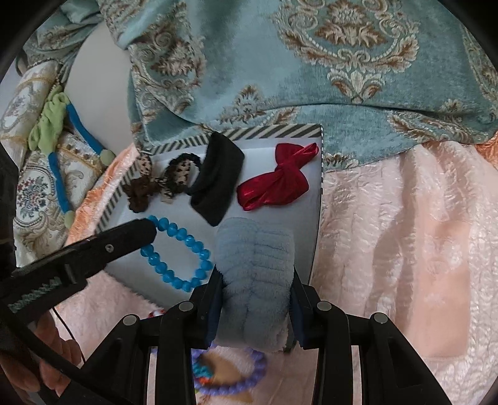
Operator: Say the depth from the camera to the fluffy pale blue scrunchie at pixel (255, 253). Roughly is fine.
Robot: Roughly 10 cm
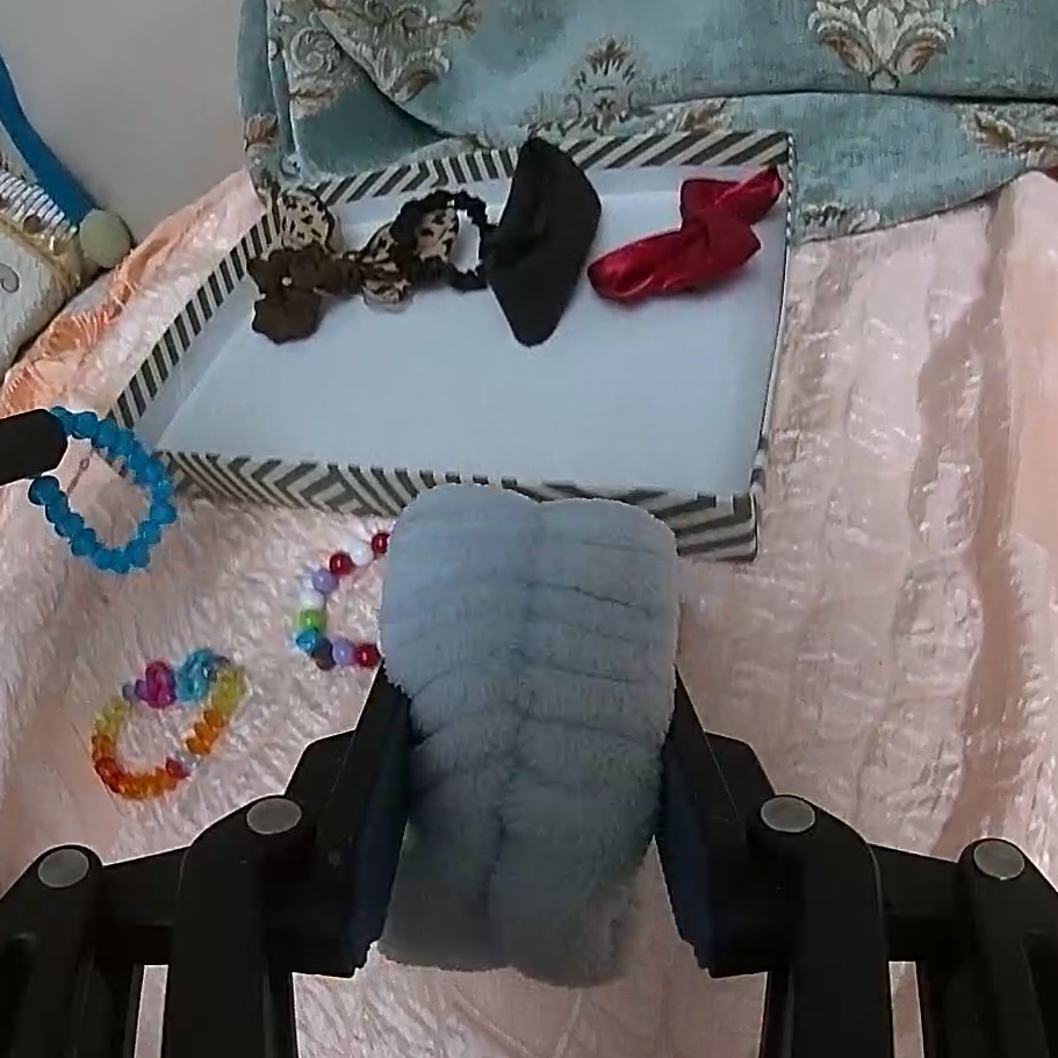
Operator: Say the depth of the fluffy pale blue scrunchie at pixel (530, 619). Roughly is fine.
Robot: Roughly 10 cm
